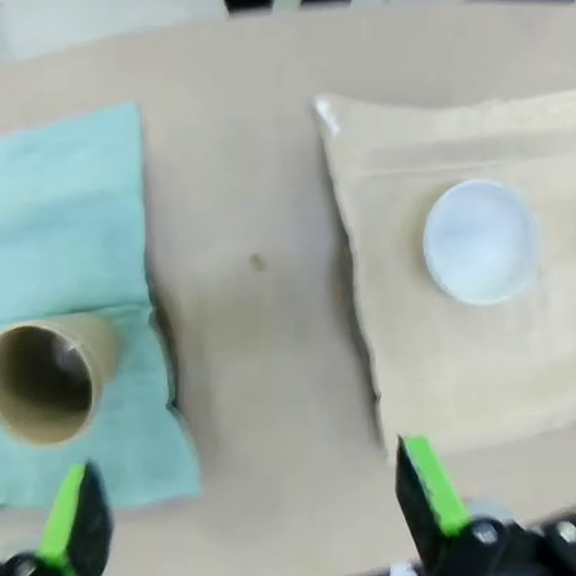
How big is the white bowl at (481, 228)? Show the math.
Real span ≈ 11.9 cm
Edge pixels: (481, 180), (481, 303)
Span in the image = 303 - 180 = 123 px
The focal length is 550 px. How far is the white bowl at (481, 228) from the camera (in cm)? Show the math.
Depth = focal length * real span / span in the image = 550 * 11.9 / 123 = 53.2 cm
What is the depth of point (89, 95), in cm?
48.3
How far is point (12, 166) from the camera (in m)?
0.475
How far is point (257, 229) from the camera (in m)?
0.508
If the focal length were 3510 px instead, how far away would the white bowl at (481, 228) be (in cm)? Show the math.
Depth = focal length * real span / span in the image = 3510 * 11.9 / 123 = 339.6 cm
